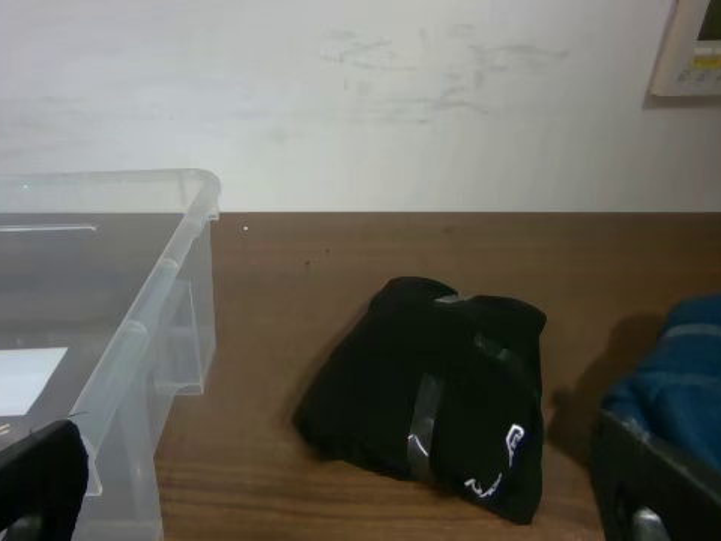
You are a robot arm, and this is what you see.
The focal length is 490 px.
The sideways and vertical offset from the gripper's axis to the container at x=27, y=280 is 23.2 cm to the left and 9.8 cm down.
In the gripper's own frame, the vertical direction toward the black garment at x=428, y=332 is down.
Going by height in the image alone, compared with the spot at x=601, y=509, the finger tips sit higher.
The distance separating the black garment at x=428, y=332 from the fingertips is 23.5 cm.
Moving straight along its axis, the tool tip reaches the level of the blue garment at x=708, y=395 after 14.1 cm.
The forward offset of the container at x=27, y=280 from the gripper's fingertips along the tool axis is 27.5 cm.
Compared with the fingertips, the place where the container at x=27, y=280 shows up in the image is higher.
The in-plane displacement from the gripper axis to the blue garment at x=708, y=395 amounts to 21.3 cm to the right and 10.1 cm down.
